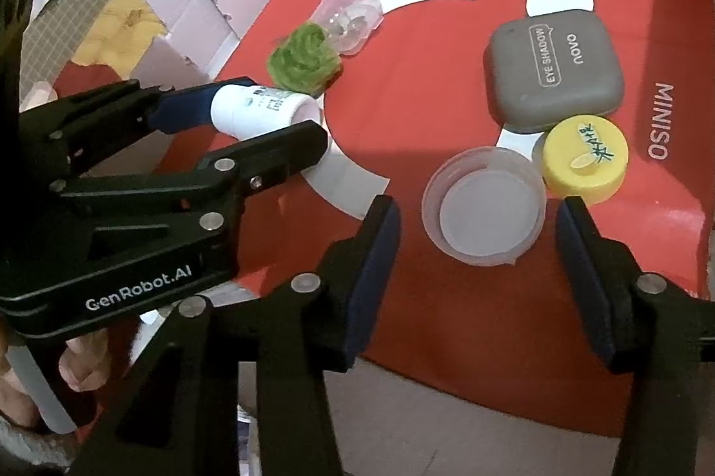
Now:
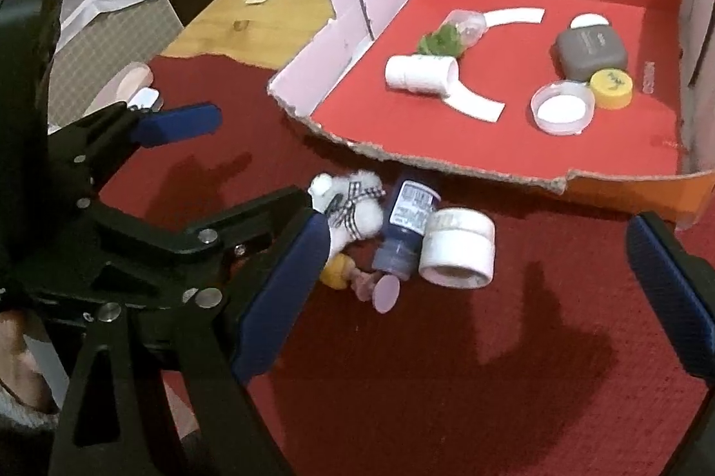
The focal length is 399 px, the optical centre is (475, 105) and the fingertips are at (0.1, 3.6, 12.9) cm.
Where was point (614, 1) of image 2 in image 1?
out of view
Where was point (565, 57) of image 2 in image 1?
[504, 88]
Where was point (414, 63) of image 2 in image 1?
[244, 106]
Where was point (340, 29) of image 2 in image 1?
[178, 40]
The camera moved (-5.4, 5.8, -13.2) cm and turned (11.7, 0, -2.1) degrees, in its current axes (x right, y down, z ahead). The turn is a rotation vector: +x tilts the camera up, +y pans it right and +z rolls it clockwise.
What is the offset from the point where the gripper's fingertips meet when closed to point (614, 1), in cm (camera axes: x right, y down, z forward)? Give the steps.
In image 1: out of view, so can't triangulate
Estimated depth: about 33.2 cm
Right of the camera: about 12.4 cm
Down from the camera: about -9.3 cm
From the fingertips = (right, down, depth) - fingertips = (12.4, -9.3, 33.2) - (0.1, 3.6, 12.9) = (12.3, -12.9, 20.3) cm
Would closing now pinch that exact spot? no
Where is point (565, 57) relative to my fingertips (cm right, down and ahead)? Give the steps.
In image 1: (504, 88)
Lens distortion: small
With the camera's turn undone = (504, 88) rotated by (-11.7, 0, 2.1) degrees = (503, 171)
Disparity in y = 171 - 57 = 114 px
Pixels from centre = 171 - 105 = 66 px
Depth = (focal length * move down - pixels from centre * move ahead) / disparity = (399 * 5.8 - 66 * (-13.2)) / 114 = (2314.2 - (-871.2)) / 114 = 3185.4 / 114 = 27.9 cm
Right of the camera = (x - centre x) * depth / focal length = (565 - 475) * 27.9 / 399 = 6.3 cm
Down from the camera = (y - centre y) * depth / focal length = (57 - 105) * 27.9 / 399 = -3.4 cm
From the fingertips = (right, down, depth) - fingertips = (6.3, -3.4, 27.9) - (0.1, 3.6, 12.9) = (6.2, -7.0, 15.0) cm
Would closing now pinch that exact spot? no
